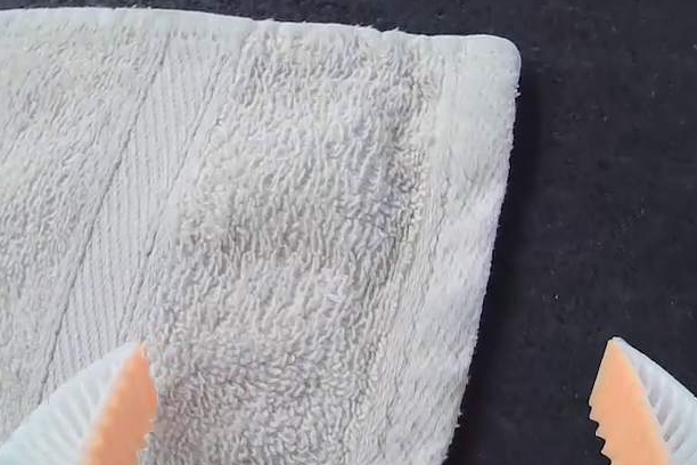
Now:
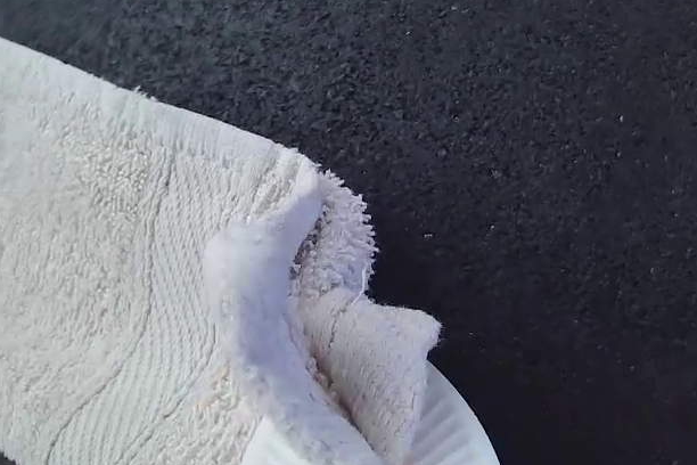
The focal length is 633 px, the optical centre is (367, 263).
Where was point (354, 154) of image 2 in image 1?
out of view
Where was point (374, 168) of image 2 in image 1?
out of view
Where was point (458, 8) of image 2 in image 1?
out of view
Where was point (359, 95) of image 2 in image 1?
out of view
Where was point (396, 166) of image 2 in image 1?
out of view
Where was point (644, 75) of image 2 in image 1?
out of view
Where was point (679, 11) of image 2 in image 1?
out of view
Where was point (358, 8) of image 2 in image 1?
out of view
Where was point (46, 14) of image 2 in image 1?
out of view
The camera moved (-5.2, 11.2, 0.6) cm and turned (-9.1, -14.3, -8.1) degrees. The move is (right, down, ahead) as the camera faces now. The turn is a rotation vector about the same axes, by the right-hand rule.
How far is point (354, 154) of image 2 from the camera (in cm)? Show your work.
Same point in image 1: out of view, so can't triangulate
Depth: about 12.3 cm
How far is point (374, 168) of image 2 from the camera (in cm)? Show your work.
Same point in image 1: out of view, so can't triangulate
Depth: about 12.2 cm
